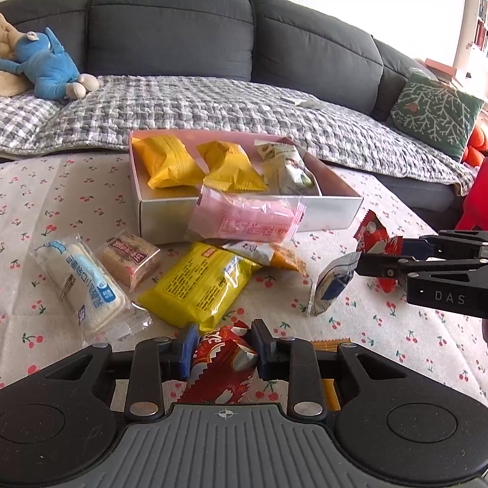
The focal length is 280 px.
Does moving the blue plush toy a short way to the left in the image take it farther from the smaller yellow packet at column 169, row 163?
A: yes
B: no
A
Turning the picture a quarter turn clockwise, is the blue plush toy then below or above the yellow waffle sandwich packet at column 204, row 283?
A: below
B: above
B
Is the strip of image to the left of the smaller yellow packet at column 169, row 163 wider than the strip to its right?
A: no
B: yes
A
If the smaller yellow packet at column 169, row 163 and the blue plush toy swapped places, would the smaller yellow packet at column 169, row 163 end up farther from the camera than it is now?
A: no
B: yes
B
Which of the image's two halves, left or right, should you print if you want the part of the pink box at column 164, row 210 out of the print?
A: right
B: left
A
